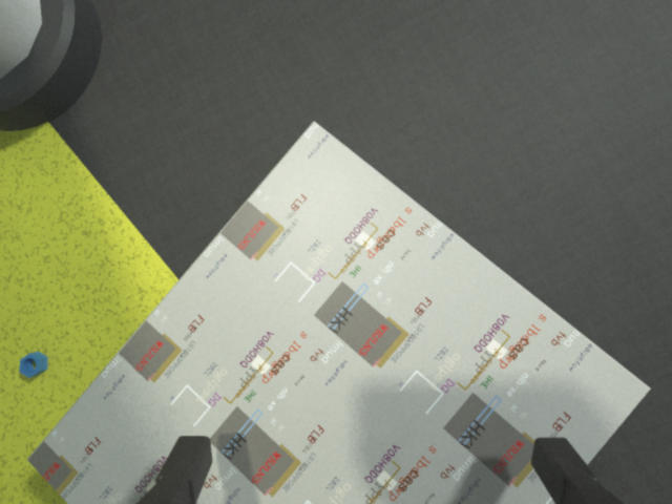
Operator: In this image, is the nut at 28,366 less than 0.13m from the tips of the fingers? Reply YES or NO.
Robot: NO
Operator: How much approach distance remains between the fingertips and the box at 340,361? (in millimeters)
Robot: The box at 340,361: 26mm.
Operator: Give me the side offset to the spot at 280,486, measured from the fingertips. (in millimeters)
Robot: That's 30mm left.
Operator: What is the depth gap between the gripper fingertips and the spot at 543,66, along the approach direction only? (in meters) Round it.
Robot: Something like 0.09m.
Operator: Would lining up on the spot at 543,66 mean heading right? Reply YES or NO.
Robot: YES
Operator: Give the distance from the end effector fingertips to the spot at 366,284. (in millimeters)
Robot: Estimated at 53mm.
